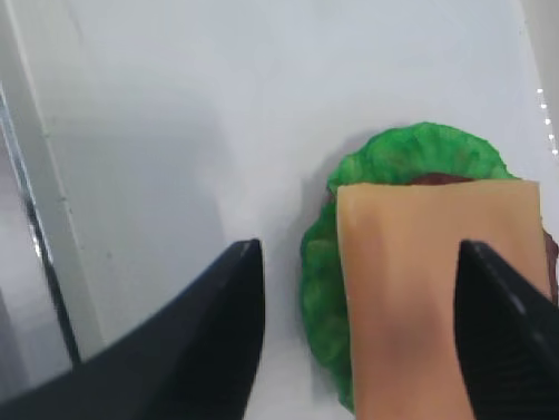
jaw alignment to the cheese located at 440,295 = Right by 2.7 cm; down by 4.6 cm.
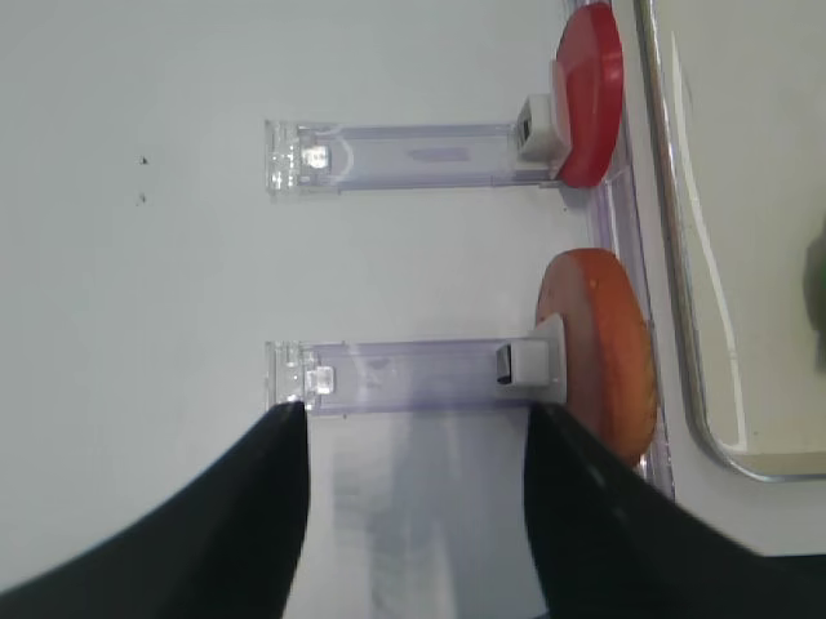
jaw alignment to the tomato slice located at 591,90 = Right by 7.4 cm; up by 4.8 cm.
